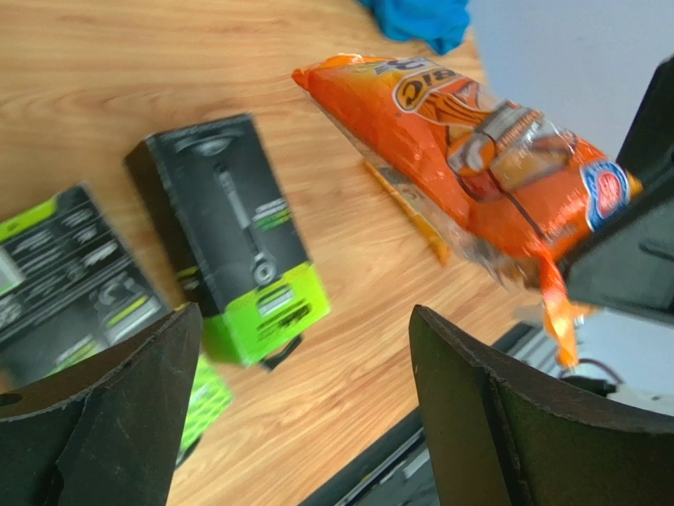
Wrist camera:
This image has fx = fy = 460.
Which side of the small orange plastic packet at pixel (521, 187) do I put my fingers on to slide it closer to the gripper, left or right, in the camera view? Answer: Right
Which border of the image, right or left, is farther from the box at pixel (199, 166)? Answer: Right
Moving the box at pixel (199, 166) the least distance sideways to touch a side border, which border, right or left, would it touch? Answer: Left
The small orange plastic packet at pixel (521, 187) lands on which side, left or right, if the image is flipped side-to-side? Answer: Left
